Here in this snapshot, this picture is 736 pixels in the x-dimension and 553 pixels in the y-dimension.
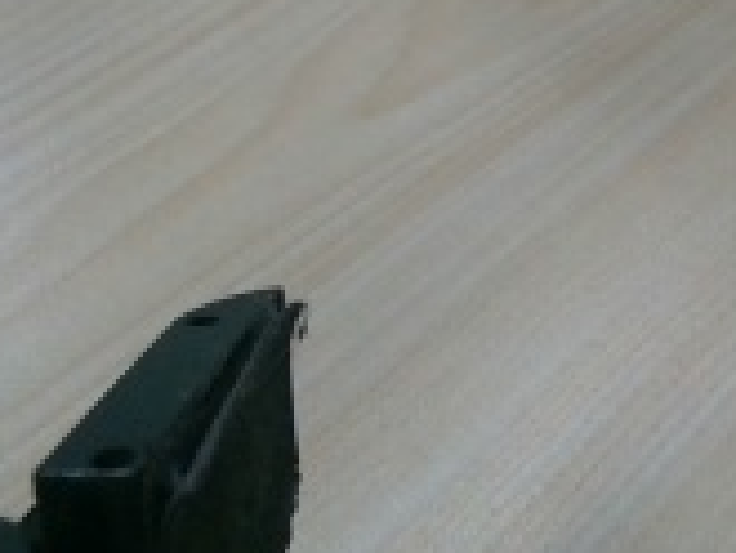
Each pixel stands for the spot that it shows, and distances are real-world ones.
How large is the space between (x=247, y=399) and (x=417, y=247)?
115mm

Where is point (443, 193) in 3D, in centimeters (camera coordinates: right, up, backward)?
(1.7, 1.8, -20.7)

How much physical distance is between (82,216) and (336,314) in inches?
2.41

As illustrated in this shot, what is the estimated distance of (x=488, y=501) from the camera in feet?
0.533

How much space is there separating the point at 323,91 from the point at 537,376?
93 mm

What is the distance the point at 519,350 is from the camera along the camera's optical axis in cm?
18.0

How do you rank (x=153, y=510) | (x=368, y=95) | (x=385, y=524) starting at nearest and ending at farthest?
(x=153, y=510) → (x=385, y=524) → (x=368, y=95)

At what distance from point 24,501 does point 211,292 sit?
5.0cm

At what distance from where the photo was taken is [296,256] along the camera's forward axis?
7.89 inches

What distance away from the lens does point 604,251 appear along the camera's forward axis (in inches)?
7.59

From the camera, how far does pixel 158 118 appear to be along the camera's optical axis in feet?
0.757

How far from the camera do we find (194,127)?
0.747 feet

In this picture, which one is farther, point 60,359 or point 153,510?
point 60,359

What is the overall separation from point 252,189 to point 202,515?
142 mm

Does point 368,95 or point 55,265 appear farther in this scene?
point 368,95

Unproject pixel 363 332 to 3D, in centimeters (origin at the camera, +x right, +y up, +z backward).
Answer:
(0.0, -1.1, -18.7)

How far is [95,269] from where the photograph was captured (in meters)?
0.204

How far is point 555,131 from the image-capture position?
8.52 inches

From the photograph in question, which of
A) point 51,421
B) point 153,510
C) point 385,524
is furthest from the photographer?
point 51,421

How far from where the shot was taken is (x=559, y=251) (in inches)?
7.64

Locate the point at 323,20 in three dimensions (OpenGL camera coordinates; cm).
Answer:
(-1.0, 6.5, -24.9)

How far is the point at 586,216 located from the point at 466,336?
0.040 meters

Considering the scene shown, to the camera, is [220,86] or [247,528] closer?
[247,528]
